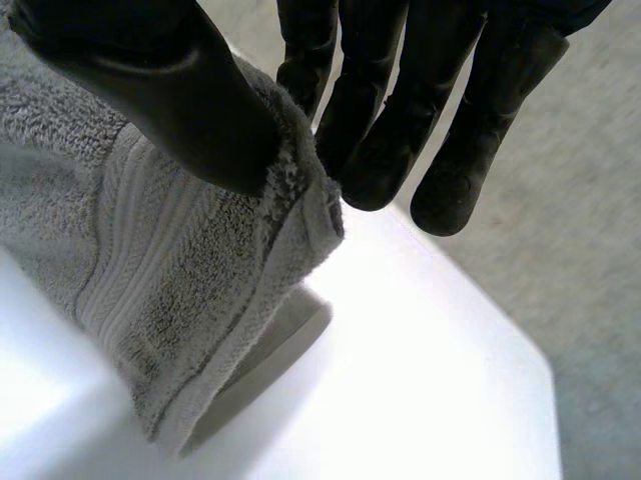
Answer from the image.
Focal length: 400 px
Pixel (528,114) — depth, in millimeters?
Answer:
Approximately 605 mm.
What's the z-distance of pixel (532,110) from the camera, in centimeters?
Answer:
Approximately 60.0 cm.
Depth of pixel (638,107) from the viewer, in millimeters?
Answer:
Approximately 536 mm.
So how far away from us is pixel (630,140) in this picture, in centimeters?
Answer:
Approximately 55.2 cm.
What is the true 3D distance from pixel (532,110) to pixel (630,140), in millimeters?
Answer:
Approximately 135 mm.
